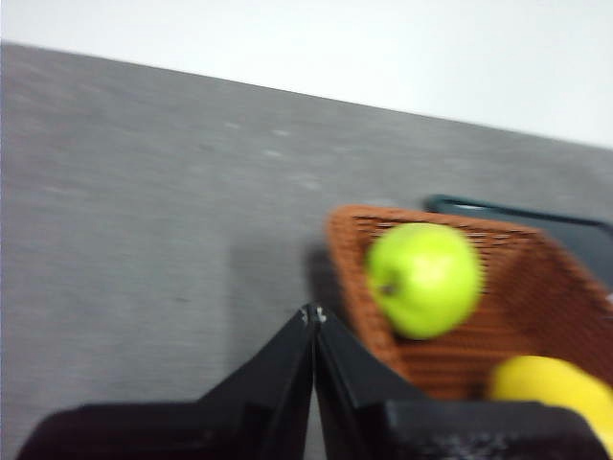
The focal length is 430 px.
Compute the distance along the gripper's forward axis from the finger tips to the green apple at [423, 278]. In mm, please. 110 mm
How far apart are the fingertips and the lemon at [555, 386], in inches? 6.0 in
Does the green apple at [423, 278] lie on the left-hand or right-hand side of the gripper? right
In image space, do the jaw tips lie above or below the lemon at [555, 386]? above
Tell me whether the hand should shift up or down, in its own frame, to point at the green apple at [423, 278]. down
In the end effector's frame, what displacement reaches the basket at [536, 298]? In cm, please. right: 17.0 cm, down: 9.3 cm, forward: 17.9 cm
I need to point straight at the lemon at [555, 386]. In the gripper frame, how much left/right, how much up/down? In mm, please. right: 119 mm, down: 76 mm
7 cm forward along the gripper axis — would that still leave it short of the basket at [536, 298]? yes
